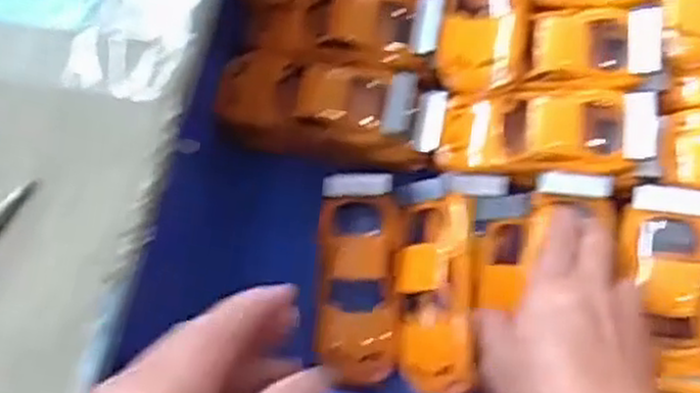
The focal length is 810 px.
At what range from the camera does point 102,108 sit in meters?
0.36

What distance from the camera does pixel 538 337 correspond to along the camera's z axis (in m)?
0.40

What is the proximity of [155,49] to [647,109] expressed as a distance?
0.29 metres

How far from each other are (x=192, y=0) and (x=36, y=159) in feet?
0.33

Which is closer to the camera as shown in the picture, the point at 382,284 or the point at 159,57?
the point at 159,57

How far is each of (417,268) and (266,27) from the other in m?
0.20

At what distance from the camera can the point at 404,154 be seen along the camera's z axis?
545 mm

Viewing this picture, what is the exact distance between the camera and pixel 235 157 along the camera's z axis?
524mm

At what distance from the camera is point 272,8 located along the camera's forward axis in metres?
0.56

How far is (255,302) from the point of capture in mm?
302

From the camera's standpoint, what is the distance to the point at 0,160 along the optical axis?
1.174ft

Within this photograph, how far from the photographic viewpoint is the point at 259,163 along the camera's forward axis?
541 millimetres

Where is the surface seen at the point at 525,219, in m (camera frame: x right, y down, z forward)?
(0.105, 0.014, 0.486)

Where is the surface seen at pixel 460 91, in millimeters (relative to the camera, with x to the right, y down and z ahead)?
(72, -69, 527)

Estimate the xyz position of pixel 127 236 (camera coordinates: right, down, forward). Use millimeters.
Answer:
(-93, 16, 340)

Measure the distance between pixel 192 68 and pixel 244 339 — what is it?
0.14 metres

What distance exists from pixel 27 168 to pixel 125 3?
8.7cm

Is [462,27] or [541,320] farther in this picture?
[462,27]

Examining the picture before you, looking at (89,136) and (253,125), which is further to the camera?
(253,125)

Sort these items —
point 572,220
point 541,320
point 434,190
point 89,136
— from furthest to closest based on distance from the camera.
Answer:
point 434,190, point 572,220, point 541,320, point 89,136

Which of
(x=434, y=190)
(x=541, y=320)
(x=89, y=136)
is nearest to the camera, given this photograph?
(x=89, y=136)

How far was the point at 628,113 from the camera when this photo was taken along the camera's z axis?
0.48 meters

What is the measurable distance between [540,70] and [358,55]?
0.390 feet
